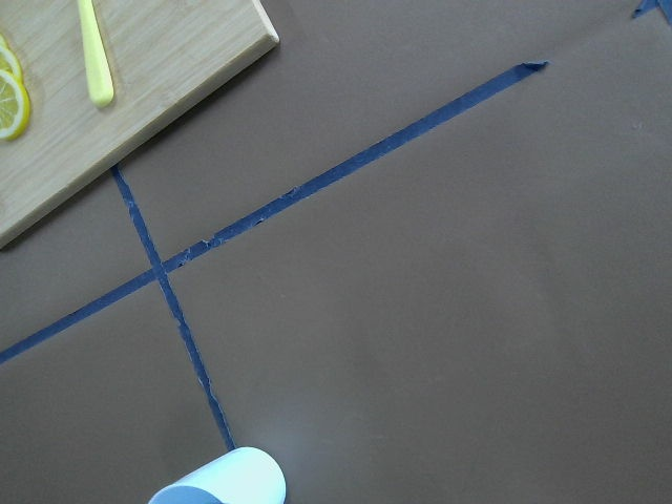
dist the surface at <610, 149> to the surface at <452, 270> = 12.2 centimeters.
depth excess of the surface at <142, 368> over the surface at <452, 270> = 7.6 centimeters.
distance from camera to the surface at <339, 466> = 35.6 centimeters.
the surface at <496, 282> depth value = 32.0 centimeters.
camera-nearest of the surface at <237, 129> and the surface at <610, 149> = The surface at <610, 149>.
